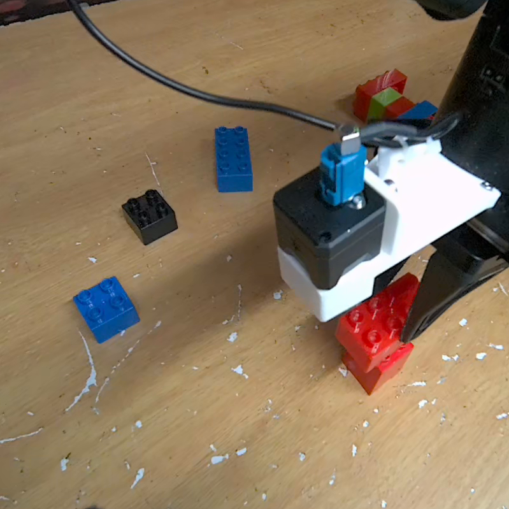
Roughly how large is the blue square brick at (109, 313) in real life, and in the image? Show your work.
Real span ~ 3.7 cm
Edges: (93, 286), (121, 333)
Span in the image = sqrt((121 - 93)**2 + (333 - 286)**2) = 55 px
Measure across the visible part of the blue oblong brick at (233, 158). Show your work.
Real span ~ 6.5 cm
Edges: (232, 127), (235, 192)
Span in the image = sqrt((235 - 232)**2 + (192 - 127)**2) = 65 px
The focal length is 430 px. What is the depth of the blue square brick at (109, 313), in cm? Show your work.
Depth = focal length * real span / span in the image = 430 * 3.7 / 55 = 28.9 cm
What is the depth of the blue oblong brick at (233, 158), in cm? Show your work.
Depth = focal length * real span / span in the image = 430 * 6.5 / 65 = 43.0 cm
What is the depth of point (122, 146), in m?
0.414
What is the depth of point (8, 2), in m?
0.489
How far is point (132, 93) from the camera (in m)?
0.457
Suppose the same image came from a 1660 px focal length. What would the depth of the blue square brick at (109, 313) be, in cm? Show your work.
Depth = focal length * real span / span in the image = 1660 * 3.7 / 55 = 111.7 cm
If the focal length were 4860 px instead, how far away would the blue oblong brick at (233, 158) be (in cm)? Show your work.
Depth = focal length * real span / span in the image = 4860 * 6.5 / 65 = 486.0 cm
